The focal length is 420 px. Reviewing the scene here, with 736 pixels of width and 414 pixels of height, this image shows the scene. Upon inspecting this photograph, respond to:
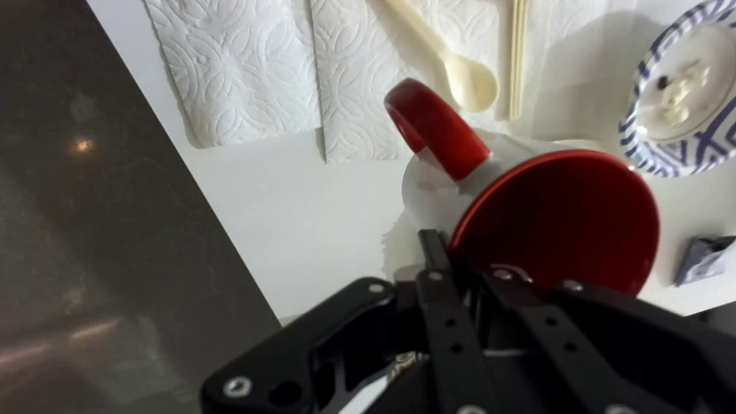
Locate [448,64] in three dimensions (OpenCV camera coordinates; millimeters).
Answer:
(60, -111, 324)

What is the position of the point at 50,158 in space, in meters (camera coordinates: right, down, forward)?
(-0.793, -0.128, 1.046)

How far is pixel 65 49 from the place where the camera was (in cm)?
93.8

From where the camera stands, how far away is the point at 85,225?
3.773 ft

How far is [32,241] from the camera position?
1150 millimetres

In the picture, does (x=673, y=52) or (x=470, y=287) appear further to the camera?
(x=673, y=52)

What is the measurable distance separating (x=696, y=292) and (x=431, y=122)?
0.53m

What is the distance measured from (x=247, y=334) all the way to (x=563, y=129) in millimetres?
1311

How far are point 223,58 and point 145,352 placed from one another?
141.0cm

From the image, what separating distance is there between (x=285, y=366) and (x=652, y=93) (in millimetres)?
404

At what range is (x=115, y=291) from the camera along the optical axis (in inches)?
50.12

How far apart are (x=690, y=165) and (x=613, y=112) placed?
0.08 m

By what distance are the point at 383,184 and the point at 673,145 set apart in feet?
0.88

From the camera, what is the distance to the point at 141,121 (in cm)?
103.8

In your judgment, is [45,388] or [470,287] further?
[45,388]

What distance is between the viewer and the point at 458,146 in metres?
0.16

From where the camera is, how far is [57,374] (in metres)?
1.40

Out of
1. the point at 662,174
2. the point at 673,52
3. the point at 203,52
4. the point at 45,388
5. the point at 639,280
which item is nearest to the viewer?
the point at 639,280

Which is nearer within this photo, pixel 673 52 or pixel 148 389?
pixel 673 52

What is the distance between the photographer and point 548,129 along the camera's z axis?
14.70 inches

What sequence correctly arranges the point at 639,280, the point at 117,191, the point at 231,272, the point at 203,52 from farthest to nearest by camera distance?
the point at 231,272, the point at 117,191, the point at 203,52, the point at 639,280

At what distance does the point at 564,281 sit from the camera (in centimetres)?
12.3

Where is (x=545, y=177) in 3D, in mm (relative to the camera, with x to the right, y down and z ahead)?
(83, -15, 200)
